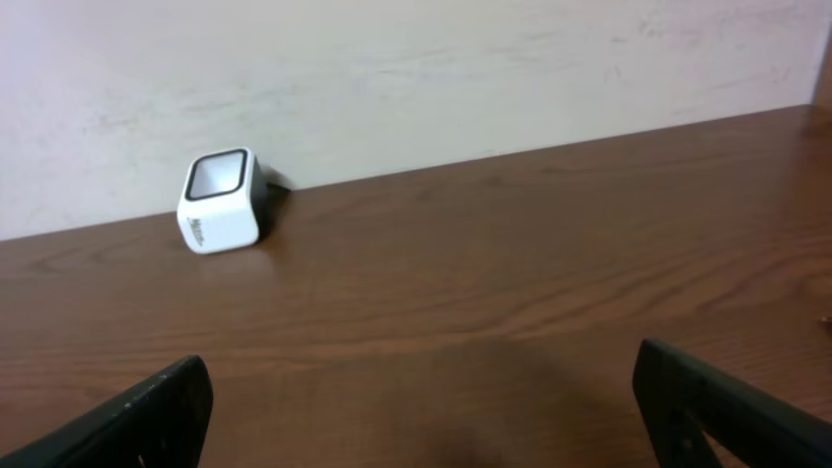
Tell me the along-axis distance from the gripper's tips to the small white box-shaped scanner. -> 37.2 centimetres
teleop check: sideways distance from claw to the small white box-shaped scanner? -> left: 22.0 centimetres
